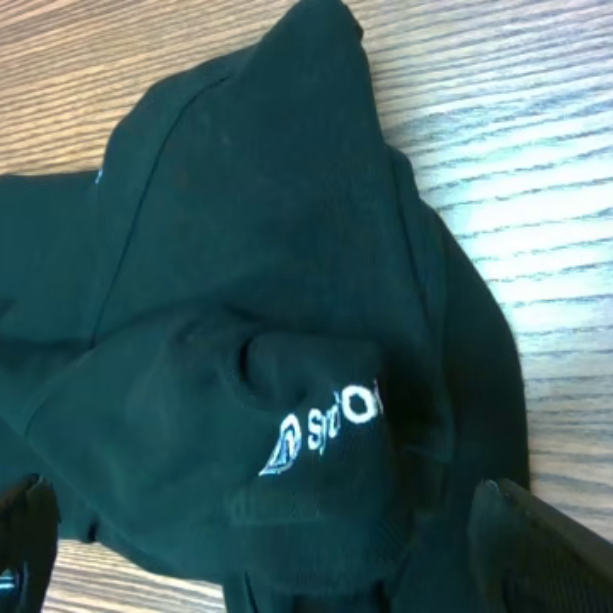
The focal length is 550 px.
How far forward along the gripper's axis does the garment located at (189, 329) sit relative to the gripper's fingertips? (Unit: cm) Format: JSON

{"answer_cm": 11.1}

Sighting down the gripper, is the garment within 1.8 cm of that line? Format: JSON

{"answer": false}

